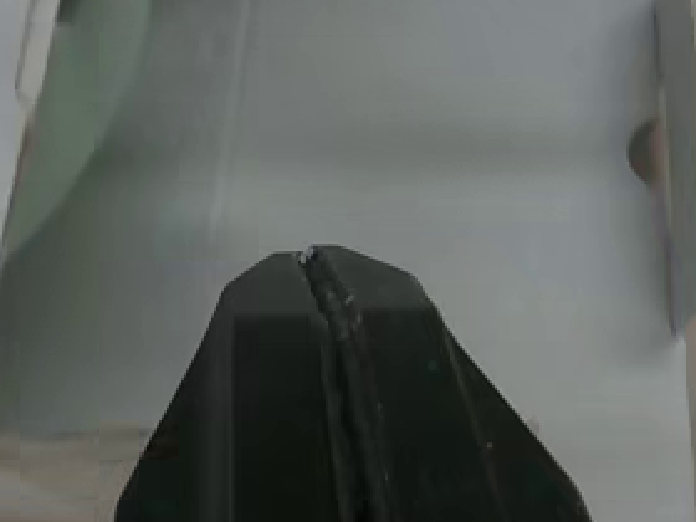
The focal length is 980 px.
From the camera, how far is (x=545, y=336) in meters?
0.174

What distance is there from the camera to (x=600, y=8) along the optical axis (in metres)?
0.197

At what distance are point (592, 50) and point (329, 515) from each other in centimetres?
15.1

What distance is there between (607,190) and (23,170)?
0.385 feet

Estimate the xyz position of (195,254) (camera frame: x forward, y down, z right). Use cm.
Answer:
(18.9, -0.1, -3.0)

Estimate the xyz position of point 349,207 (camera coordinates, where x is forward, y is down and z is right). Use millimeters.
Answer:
(188, -10, 0)

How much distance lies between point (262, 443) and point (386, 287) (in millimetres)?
22

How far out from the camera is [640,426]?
0.167 m

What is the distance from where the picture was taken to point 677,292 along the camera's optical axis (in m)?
0.174

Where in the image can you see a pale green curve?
[88,98]

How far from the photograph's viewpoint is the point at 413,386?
71 millimetres

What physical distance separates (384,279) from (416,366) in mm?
15

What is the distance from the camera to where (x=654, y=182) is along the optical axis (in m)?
0.182

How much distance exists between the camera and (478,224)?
183mm

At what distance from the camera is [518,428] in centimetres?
7.0
